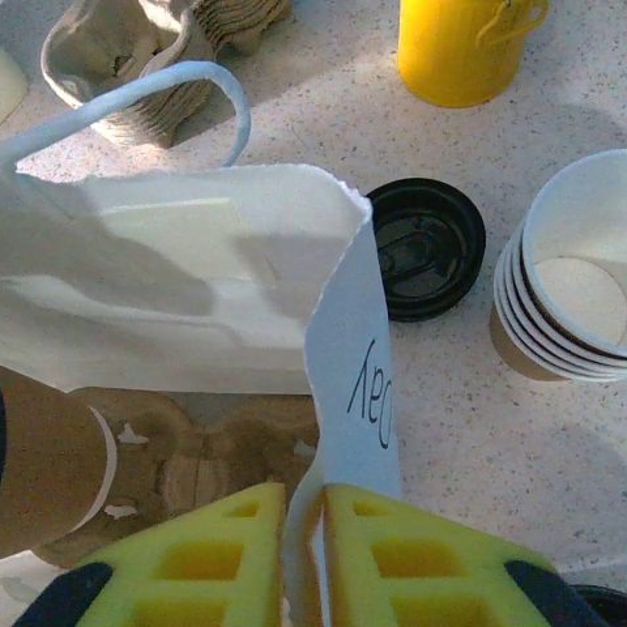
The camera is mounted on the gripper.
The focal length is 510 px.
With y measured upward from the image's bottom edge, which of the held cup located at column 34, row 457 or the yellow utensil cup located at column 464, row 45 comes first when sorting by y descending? the yellow utensil cup
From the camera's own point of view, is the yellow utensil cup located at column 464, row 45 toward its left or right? right
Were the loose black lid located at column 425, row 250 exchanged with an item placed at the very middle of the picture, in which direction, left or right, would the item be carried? right
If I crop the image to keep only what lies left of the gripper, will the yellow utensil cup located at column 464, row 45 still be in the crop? no
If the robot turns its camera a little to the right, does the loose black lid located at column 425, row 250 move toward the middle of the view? yes
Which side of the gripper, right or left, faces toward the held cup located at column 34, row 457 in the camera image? left
